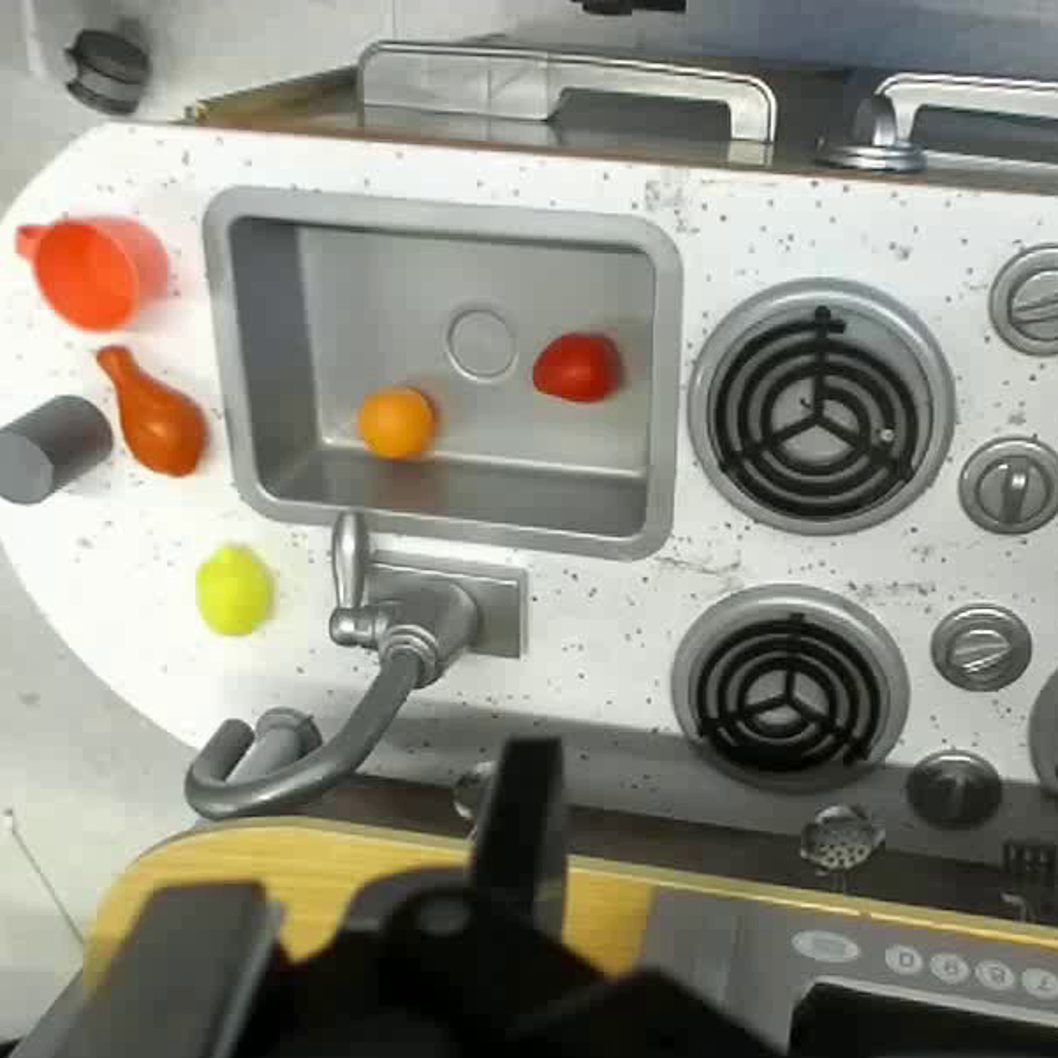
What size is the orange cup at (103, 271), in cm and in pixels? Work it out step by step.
Physical size ≈ 6.6 cm
Endpoints: (37, 283), (165, 261)
Size in pixels = √((165 − 37)² + (283 − 261)²) = 130 px
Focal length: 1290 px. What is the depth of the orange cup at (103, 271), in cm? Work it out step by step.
Depth = focal length × physical size / size in pixels = 1290 × 6.6 / 130 = 65.5 cm
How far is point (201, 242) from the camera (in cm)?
67.1
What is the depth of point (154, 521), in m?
0.767
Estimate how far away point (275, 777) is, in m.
0.658
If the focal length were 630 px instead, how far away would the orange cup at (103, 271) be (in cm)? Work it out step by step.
Depth = focal length × physical size / size in pixels = 630 × 6.6 / 130 = 32.0 cm
